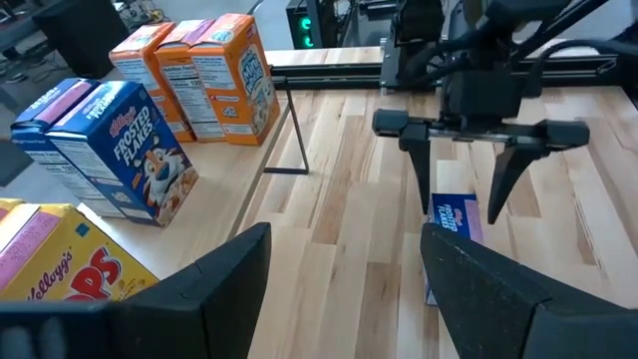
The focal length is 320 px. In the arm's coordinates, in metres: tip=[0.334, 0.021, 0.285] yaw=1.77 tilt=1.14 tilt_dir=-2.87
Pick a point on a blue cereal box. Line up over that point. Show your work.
Blue cereal box: pixel (114, 138)
Where the gripper would land: below the picture
Error right in the picture ≈ -0.184 m
Error up in the picture ≈ 0.141 m
Picture right, in the arm's axes = (cos(yaw), sin(yaw)) = (cos(1.77), sin(1.77)) = (-0.198, 0.980)
Picture up, in the arm's axes = (-sin(yaw), cos(yaw)) = (-0.980, -0.198)
Move = error right × picture right + error up × picture up = -0.184 × (-0.198, 0.980) + 0.141 × (-0.980, -0.198) = (-0.102, -0.208) m
Target = tip + move = (0.334, 0.021) + (-0.102, -0.208) = (0.232, -0.187) m
Distance to move = √((-0.102)² + (-0.208)²) = 0.232 m
Already lined up (within 0.02 m)? 0.232 ≥ 0.02, so no
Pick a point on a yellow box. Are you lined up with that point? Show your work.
Yellow box: pixel (65, 263)
Where the gripper would land: below the picture
Error right in the picture ≈ -0.162 m
Error up in the picture ≈ 0.030 m
Picture right, in the arm's axes = (cos(yaw), sin(yaw)) = (cos(1.77), sin(1.77)) = (-0.198, 0.980)
Picture up, in the arm's axes = (-sin(yaw), cos(yaw)) = (-0.980, -0.198)
Move = error right × picture right + error up × picture up = -0.162 × (-0.198, 0.980) + 0.030 × (-0.980, -0.198) = (0.003, -0.165) m
Target = tip + move = (0.334, 0.021) + (0.003, -0.165) = (0.337, -0.144) m
Distance to move = √(0.003² + (-0.165)²) = 0.165 m
Lined up (within 0.02 m)? 0.165 ≥ 0.02, so no
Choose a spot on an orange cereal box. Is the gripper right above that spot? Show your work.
Orange cereal box: pixel (171, 54)
Where the gripper would land: below the picture
Error right in the picture ≈ -0.160 m
Error up in the picture ≈ 0.243 m
Picture right, in the arm's axes = (cos(yaw), sin(yaw)) = (cos(1.77), sin(1.77)) = (-0.198, 0.980)
Picture up, in the arm's axes = (-sin(yaw), cos(yaw)) = (-0.980, -0.198)
Move = error right × picture right + error up × picture up = -0.160 × (-0.198, 0.980) + 0.243 × (-0.980, -0.198) = (-0.206, -0.205) m
Target = tip + move = (0.334, 0.021) + (-0.206, -0.205) = (0.128, -0.184) m
Distance to move = √((-0.206)² + (-0.205)²) = 0.291 m
Lined up (within 0.02 m)? 0.291 ≥ 0.02, so no
